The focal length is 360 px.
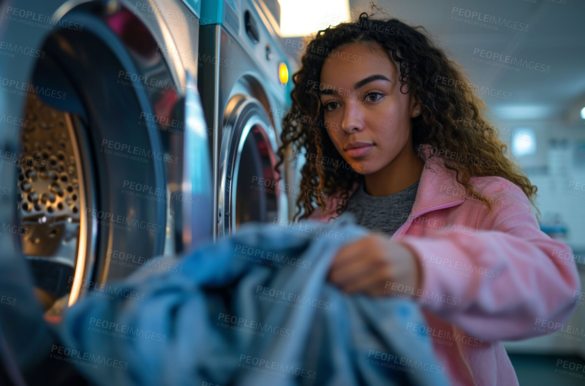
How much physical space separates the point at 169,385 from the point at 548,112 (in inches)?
166

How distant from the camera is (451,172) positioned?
74cm

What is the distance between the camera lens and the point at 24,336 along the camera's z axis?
0.39 m

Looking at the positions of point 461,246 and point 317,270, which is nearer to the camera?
point 317,270

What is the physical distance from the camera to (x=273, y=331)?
1.00ft

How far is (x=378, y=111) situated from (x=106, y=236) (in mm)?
591

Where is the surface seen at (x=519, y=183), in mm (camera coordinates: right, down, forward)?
(484, -20, 777)

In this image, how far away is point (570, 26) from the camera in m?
1.88

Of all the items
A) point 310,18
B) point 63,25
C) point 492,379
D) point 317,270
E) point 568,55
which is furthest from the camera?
point 568,55

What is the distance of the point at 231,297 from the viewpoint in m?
0.36

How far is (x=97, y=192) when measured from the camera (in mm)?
713

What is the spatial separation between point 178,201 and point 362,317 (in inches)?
18.8

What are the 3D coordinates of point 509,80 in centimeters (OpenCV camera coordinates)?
(162, -83, 271)

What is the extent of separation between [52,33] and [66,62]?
0.30 ft

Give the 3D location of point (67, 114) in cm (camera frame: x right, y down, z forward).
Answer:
(-42, -15, 69)

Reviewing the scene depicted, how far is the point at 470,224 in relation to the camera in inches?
25.8

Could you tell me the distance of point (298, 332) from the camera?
11.4 inches

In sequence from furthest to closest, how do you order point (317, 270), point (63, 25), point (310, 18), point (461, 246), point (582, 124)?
point (582, 124)
point (310, 18)
point (63, 25)
point (461, 246)
point (317, 270)

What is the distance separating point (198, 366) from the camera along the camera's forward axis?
304 millimetres

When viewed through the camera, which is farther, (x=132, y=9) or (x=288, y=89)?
(x=288, y=89)

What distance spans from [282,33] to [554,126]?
3260mm

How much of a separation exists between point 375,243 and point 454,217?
1.38 feet

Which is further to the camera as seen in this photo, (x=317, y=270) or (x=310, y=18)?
(x=310, y=18)
